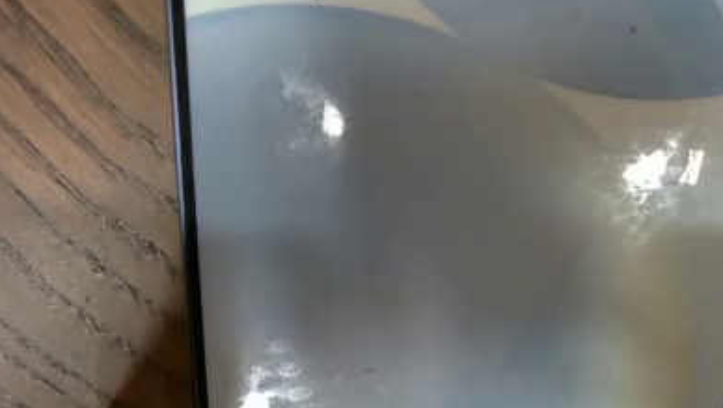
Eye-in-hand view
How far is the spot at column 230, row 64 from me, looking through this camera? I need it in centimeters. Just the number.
7.8
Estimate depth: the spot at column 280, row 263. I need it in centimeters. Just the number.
8.4
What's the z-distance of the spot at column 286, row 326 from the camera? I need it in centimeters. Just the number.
8.7
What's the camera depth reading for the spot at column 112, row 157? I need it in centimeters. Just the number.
8.5
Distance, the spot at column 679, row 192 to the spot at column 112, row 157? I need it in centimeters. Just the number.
7.5
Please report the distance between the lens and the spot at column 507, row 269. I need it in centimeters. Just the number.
8.0
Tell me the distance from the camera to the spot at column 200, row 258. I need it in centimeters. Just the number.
8.6
